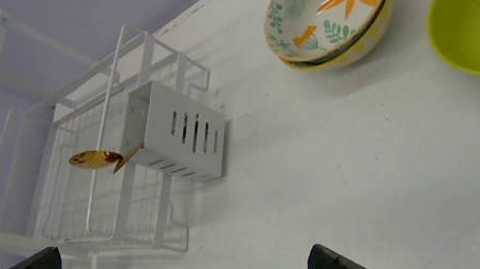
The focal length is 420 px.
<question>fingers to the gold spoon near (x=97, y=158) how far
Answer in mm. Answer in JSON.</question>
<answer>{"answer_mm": 265}</answer>
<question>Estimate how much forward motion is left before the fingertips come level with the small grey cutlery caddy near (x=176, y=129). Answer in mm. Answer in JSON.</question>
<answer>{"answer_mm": 260}</answer>
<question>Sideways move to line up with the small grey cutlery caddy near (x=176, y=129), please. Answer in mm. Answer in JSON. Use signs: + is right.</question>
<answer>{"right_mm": -13}</answer>
